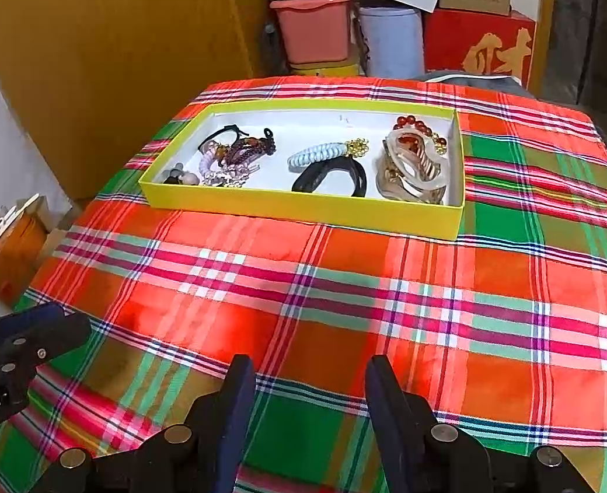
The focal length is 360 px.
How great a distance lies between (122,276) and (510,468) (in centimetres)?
29.6

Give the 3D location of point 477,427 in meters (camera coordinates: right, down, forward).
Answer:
(0.096, 0.098, 0.162)

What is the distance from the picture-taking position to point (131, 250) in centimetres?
29.7

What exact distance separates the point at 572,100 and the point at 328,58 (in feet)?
4.463

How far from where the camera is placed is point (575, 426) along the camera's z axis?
5.73 inches

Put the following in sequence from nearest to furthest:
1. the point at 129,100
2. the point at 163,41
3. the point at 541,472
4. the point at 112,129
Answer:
the point at 541,472 < the point at 163,41 < the point at 129,100 < the point at 112,129

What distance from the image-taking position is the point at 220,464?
7.0 centimetres

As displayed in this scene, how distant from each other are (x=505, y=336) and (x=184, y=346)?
209 mm

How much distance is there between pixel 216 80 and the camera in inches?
31.36

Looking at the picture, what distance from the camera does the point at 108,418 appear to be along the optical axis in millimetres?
193

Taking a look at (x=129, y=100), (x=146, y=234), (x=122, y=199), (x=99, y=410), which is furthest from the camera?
(x=129, y=100)

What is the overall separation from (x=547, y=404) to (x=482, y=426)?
1.80 inches

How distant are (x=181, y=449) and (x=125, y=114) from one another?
40.09 inches

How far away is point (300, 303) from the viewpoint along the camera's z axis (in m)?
0.234

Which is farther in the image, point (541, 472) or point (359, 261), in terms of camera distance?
point (359, 261)

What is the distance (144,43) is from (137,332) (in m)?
0.774

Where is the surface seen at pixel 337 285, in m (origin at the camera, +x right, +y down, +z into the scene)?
(0.022, 0.026, 0.239)

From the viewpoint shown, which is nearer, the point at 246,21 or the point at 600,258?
the point at 600,258

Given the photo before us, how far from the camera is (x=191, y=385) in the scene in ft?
0.671

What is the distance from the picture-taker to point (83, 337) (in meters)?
0.168

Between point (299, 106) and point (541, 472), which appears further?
point (299, 106)

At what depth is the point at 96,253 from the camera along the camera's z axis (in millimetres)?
303

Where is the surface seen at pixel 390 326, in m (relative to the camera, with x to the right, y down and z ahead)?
(0.054, 0.049, 0.213)
